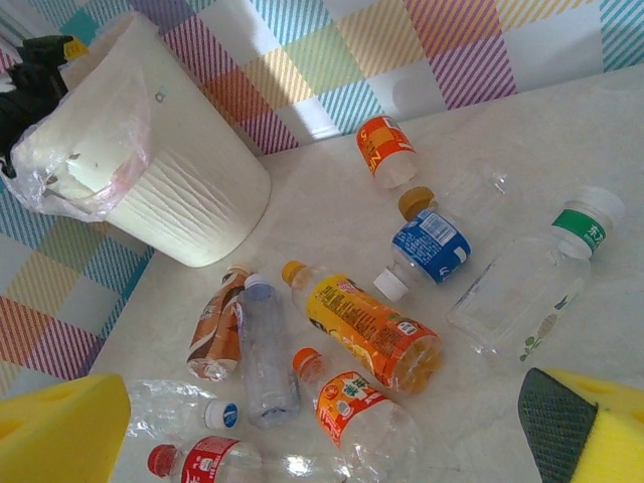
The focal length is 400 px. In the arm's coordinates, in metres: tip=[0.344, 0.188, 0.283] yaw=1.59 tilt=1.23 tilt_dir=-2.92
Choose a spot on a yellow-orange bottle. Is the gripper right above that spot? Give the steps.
Yellow-orange bottle: at (392, 344)
Where the gripper would land: below the picture
Error right in the picture ≈ -0.055 m
Error up in the picture ≈ 0.114 m
Picture right, in the arm's axes = (cos(yaw), sin(yaw)) = (cos(1.59), sin(1.59)) = (-0.019, 1.000)
Picture up, in the arm's axes = (-sin(yaw), cos(yaw)) = (-1.000, -0.019)
Move = error right * picture right + error up * picture up = -0.055 * (-0.019, 1.000) + 0.114 * (-1.000, -0.019) = (-0.113, -0.057) m
Target = tip + move = (0.344, 0.188) + (-0.113, -0.057) = (0.231, 0.131) m
Length of the move = sqrt((-0.113)^2 + (-0.057)^2) = 0.127 m
Lined up (within 0.02 m)? 0.127 >= 0.02, so no
